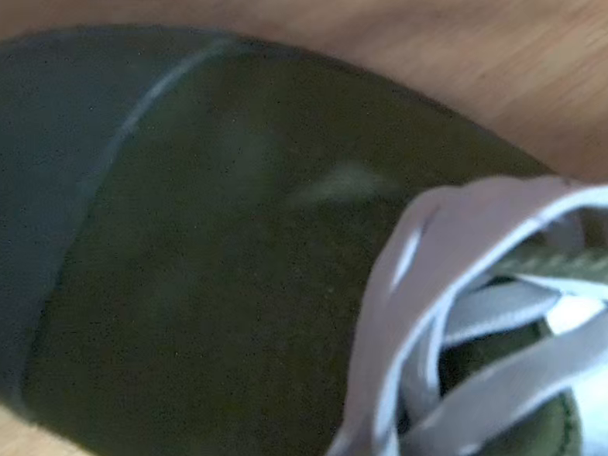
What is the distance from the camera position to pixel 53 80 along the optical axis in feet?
0.458

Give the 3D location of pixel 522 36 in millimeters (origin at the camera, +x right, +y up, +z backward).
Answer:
(66, 54, -148)

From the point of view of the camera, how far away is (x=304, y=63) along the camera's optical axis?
13.7cm

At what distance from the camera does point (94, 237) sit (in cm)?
13.0

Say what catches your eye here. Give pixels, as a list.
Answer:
- laces (513, 309)

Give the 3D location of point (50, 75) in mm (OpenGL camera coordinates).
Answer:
(-56, 33, -140)

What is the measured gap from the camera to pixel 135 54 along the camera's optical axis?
140mm

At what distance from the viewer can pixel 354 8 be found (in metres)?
0.147

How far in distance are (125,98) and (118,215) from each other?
2.6 centimetres

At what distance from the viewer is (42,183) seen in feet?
0.440

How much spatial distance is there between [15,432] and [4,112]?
0.255ft

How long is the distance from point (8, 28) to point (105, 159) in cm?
4.4

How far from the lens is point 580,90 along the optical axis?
14.9 cm

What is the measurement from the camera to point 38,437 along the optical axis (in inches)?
6.20

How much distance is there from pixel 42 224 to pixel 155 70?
4.1 cm
